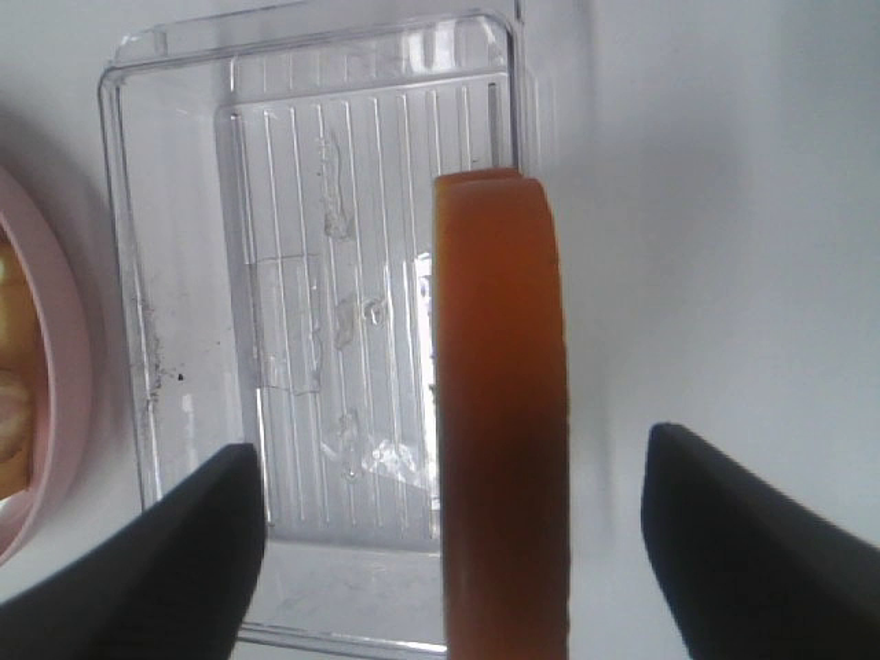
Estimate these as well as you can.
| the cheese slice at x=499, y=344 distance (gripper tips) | 0.033 m |
